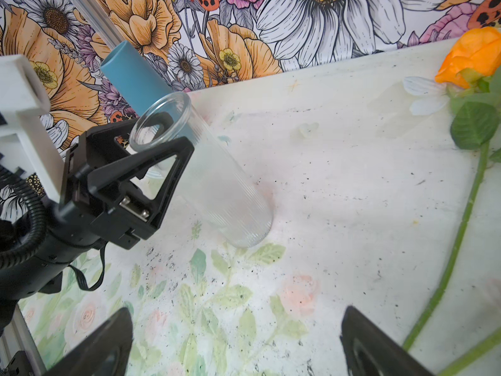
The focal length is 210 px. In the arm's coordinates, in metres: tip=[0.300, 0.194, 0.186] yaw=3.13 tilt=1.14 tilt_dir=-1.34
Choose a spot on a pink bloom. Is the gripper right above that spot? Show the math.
Pink bloom: at (300, 292)
Spot straight below the gripper: (314, 339)
Offset right in the picture ≈ -0.008 m
Offset up in the picture ≈ 0.045 m
Picture right, in the arm's axes = (cos(yaw), sin(yaw)) = (cos(3.13), sin(3.13)) = (-1.000, 0.012)
Picture up, in the arm's axes = (-sin(yaw), cos(yaw)) = (-0.012, -1.000)
Move = offset right × picture right + offset up × picture up = -0.008 × (-1.000, 0.012) + 0.045 × (-0.012, -1.000) = (0.007, -0.045) m
New position = tip + move = (0.300, 0.194) + (0.007, -0.045) = (0.307, 0.149) m
Length of the move = √(0.007² + (-0.045)²) = 0.046 m
Lined up (within 0.02 m)? 0.046 ≥ 0.02, so no
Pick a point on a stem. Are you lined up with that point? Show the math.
Stem: at (438, 293)
Spot straight below the gripper: (314, 339)
Offset right in the picture ≈ 0.121 m
Offset up in the picture ≈ 0.031 m
Picture right, in the arm's axes = (cos(yaw), sin(yaw)) = (cos(3.13), sin(3.13)) = (-1.000, 0.012)
Picture up, in the arm's axes = (-sin(yaw), cos(yaw)) = (-0.012, -1.000)
Move = offset right × picture right + offset up × picture up = 0.121 × (-1.000, 0.012) + 0.031 × (-0.012, -1.000) = (-0.121, -0.030) m
New position = tip + move = (0.300, 0.194) + (-0.121, -0.030) = (0.179, 0.164) m
Length of the move = √((-0.121)² + (-0.030)²) = 0.125 m
Lined up (within 0.02 m)? 0.125 ≥ 0.02, so no
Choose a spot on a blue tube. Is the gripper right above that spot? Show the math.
Blue tube: at (138, 82)
Spot straight below the gripper: (314, 339)
Offset right in the picture ≈ -0.211 m
Offset up in the picture ≈ 0.373 m
Picture right, in the arm's axes = (cos(yaw), sin(yaw)) = (cos(3.13), sin(3.13)) = (-1.000, 0.012)
Picture up, in the arm's axes = (-sin(yaw), cos(yaw)) = (-0.012, -1.000)
Move = offset right × picture right + offset up × picture up = -0.211 × (-1.000, 0.012) + 0.373 × (-0.012, -1.000) = (0.207, -0.376) m
New position = tip + move = (0.300, 0.194) + (0.207, -0.376) = (0.507, -0.182) m
Length of the move = √(0.207² + (-0.376)²) = 0.429 m
Lined up (within 0.02 m)? 0.429 ≥ 0.02, so no
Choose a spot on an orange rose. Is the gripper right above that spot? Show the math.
Orange rose: at (485, 46)
Spot straight below the gripper: (314, 339)
Offset right in the picture ≈ 0.258 m
Offset up in the picture ≈ 0.267 m
Picture right, in the arm's axes = (cos(yaw), sin(yaw)) = (cos(3.13), sin(3.13)) = (-1.000, 0.012)
Picture up, in the arm's axes = (-sin(yaw), cos(yaw)) = (-0.012, -1.000)
Move = offset right × picture right + offset up × picture up = 0.258 × (-1.000, 0.012) + 0.267 × (-0.012, -1.000) = (-0.261, -0.264) m
New position = tip + move = (0.300, 0.194) + (-0.261, -0.264) = (0.039, -0.070) m
Length of the move = √((-0.261)² + (-0.264)²) = 0.371 m
Lined up (within 0.02 m)? 0.371 ≥ 0.02, so no
